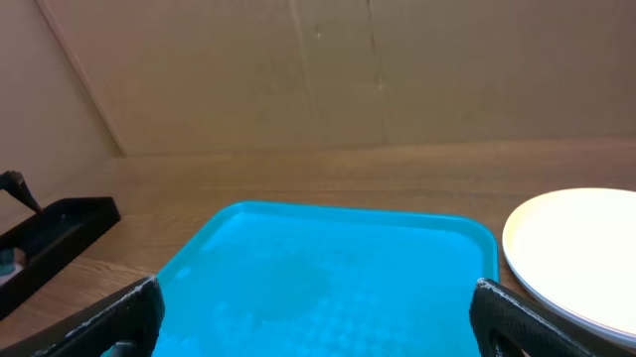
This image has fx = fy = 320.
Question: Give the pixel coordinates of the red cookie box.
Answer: I'd need a view that shows the red cookie box, and this one doesn't.

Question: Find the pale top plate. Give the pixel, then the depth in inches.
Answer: <582, 252>, 12.8 inches

